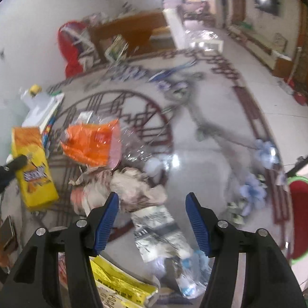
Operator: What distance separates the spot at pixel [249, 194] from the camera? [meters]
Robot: Looks like 0.203 m.
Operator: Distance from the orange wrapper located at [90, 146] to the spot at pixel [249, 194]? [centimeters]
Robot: Looks like 27.8 cm.
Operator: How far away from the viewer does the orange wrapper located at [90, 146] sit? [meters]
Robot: I'd estimate 0.221 m.
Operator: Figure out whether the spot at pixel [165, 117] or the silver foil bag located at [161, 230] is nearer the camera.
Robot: Closer: the silver foil bag located at [161, 230]
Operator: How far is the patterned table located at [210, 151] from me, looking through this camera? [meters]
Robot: It's roughly 0.255 m from the lens.
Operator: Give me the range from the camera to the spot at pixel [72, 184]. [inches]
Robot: The camera is 10.8 in from the spot at pixel [72, 184].
